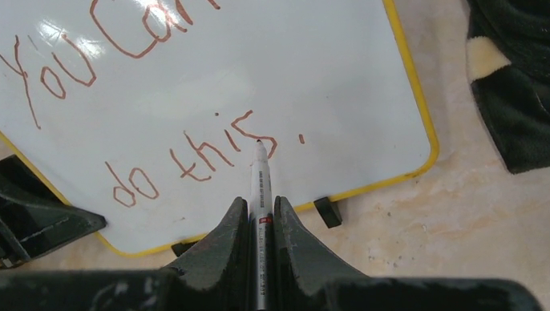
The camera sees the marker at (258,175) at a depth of 16.7 centimetres.
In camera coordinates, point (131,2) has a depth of 23.7 centimetres.
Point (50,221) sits 34.0 centimetres from the camera.
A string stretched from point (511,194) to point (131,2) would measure 32.0 centimetres.
